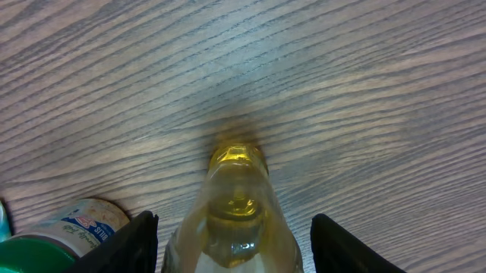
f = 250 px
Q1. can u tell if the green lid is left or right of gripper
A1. Left

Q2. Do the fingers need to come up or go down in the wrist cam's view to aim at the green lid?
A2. Down

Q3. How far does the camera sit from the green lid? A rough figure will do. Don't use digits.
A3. Twelve centimetres

